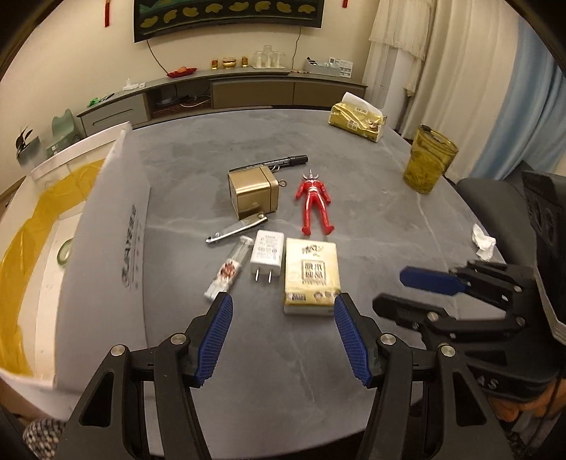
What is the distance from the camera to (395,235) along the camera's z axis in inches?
10.83

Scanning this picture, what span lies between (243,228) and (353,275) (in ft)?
0.450

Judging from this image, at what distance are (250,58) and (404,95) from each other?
129.4 centimetres

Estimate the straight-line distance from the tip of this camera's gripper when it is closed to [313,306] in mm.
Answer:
64

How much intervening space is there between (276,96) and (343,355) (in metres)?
1.586

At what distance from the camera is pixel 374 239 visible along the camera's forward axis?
0.267 m

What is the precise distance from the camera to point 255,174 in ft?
0.830

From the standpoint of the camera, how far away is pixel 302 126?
18.57 inches

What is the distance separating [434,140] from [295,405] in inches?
16.80

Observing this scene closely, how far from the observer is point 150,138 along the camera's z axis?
421mm

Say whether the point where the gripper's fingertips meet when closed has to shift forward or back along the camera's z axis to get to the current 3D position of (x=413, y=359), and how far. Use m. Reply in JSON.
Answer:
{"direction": "back", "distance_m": 0.065}

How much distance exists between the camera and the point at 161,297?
0.649ft

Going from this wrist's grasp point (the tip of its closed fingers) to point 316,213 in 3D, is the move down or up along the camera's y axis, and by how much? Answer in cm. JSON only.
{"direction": "up", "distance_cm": 6.9}

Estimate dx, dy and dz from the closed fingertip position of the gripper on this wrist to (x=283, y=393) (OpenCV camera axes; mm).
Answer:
(1, 98, 23)

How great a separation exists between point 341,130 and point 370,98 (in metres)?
1.398

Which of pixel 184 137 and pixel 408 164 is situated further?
pixel 184 137

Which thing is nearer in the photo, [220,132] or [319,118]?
[220,132]

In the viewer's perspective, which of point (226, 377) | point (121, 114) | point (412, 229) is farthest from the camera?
point (121, 114)

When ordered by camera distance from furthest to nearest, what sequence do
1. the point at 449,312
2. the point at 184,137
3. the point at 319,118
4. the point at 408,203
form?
the point at 319,118 → the point at 184,137 → the point at 408,203 → the point at 449,312

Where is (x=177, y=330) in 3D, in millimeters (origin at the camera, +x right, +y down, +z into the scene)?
(-102, 88, 179)

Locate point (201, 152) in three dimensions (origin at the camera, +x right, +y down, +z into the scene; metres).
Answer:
(-0.155, -0.167, 0.372)

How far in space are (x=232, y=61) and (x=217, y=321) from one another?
6.079 ft

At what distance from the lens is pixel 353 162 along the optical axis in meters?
0.383

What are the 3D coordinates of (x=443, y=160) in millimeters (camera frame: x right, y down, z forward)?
(286, -141, 290)

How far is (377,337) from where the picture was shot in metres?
0.077

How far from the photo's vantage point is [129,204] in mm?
204
